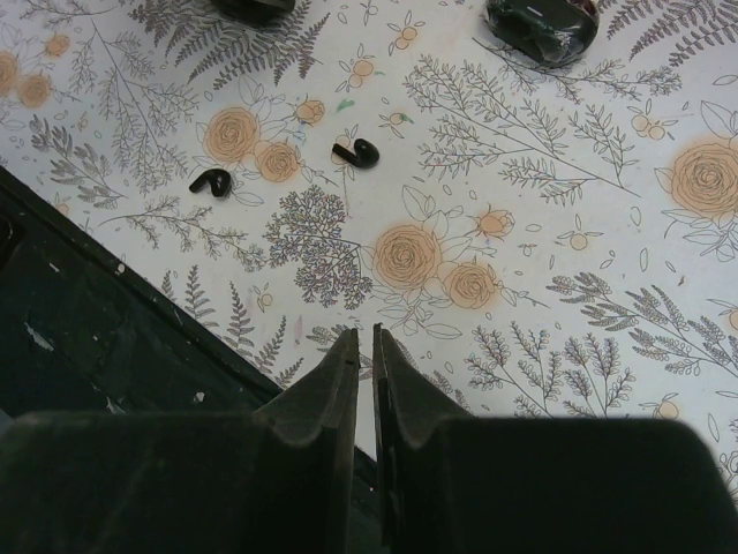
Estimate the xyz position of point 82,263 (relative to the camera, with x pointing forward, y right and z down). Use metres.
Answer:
(0.318, -0.204, -0.013)

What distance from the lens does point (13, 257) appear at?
0.33 meters

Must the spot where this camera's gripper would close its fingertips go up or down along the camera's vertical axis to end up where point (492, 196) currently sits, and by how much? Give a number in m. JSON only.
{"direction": "up", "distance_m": 0.069}

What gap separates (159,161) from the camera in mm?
315

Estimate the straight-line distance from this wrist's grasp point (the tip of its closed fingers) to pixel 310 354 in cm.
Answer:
13.3

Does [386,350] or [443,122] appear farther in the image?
[443,122]

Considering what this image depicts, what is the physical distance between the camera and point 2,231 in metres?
0.33

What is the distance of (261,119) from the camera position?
0.995 feet

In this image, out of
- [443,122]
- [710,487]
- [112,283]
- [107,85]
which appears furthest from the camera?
[107,85]

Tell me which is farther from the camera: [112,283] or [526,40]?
[112,283]

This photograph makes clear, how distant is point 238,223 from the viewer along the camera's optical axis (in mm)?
296

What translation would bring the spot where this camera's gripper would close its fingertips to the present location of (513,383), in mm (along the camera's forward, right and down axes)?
(101, 81, 37)

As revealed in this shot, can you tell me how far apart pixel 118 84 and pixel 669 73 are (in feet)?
1.20

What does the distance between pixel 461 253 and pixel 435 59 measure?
0.413ft

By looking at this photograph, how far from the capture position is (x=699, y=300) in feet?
0.78

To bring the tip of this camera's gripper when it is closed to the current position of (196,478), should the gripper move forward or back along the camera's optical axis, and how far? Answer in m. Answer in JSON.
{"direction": "back", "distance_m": 0.114}

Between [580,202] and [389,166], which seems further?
[389,166]

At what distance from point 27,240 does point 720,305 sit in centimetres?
45.0

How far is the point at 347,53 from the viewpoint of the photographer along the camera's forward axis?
0.30 m

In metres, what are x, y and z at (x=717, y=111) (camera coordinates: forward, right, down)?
(0.248, 0.193, -0.095)

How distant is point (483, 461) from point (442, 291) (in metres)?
0.23

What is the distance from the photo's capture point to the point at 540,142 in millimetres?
265

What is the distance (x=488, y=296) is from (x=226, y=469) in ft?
0.77

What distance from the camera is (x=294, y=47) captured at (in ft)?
1.00

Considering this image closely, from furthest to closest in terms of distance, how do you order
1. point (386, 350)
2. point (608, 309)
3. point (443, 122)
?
point (443, 122), point (608, 309), point (386, 350)

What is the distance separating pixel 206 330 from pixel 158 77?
188 mm

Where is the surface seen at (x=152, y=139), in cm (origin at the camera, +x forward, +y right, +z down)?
(31.8, -15.3, -10.1)
